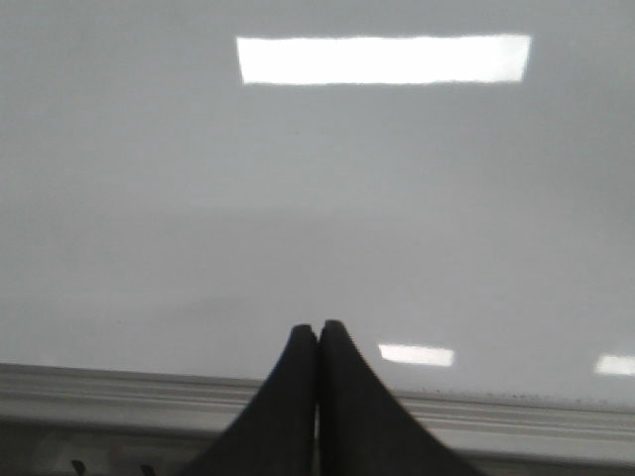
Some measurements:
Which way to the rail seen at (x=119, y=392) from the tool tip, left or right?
left
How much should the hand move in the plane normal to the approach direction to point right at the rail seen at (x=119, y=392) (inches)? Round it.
left 3 in, down 2 in
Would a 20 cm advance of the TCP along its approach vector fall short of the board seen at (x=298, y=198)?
no
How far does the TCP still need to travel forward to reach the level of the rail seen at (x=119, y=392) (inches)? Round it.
2 in
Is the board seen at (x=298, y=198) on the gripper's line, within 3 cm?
yes
